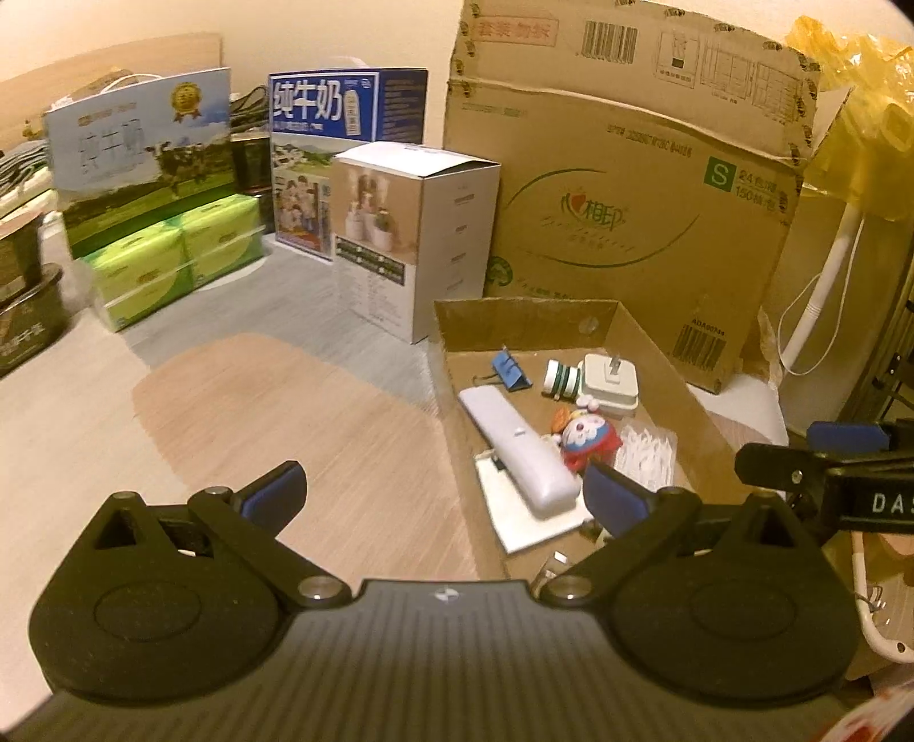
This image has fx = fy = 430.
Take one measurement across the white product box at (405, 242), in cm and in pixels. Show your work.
Actual size: about 17.9 cm
Edges: (334, 233), (488, 254)
Size in the image = sqrt((488 - 334)^2 + (254 - 233)^2) = 155 px
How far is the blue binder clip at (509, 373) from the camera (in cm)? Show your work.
Actual size: about 4.4 cm
Edges: (497, 354), (521, 390)
Size in the image = sqrt((521 - 497)^2 + (390 - 354)^2) = 43 px
Distance from the camera = focal length * actual size / size in the image = 430 * 4.4 / 43 = 44.0 cm
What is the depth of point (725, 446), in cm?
28.8
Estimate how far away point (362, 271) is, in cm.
44.9
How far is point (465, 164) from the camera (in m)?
0.390
